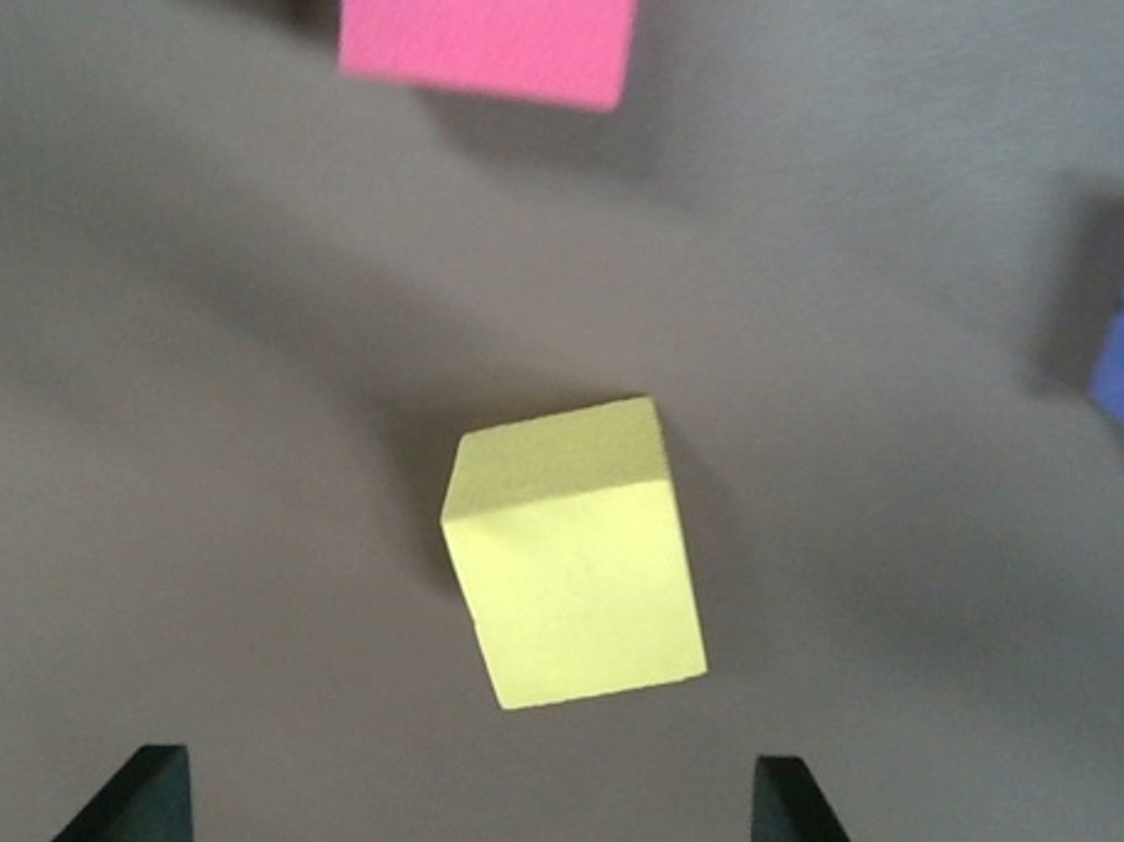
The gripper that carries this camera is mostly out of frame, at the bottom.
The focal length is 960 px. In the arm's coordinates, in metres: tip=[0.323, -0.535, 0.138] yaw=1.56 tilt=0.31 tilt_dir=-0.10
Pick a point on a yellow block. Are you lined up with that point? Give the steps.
Yellow block: at (562, 517)
Spot straight below the gripper: (501, 549)
Offset right in the picture ~ 0.015 m
Offset up in the picture ~ 0.009 m
Picture right, in the arm's axes = (cos(yaw), sin(yaw)) = (cos(1.56), sin(1.56)) = (0.011, 1.000)
Picture up, in the arm's axes = (-sin(yaw), cos(yaw)) = (-1.000, 0.011)
Move = offset right * picture right + offset up * picture up = 0.015 * (0.011, 1.000) + 0.009 * (-1.000, 0.011) = (-0.009, 0.015) m
Goal = tip + move = (0.323, -0.535) + (-0.009, 0.015) = (0.314, -0.520) m
Distance to move = sqrt((-0.009)**2 + 0.015**2) = 0.017 m
Lined up (within 0.02 m)? 0.017 < 0.02, so yes
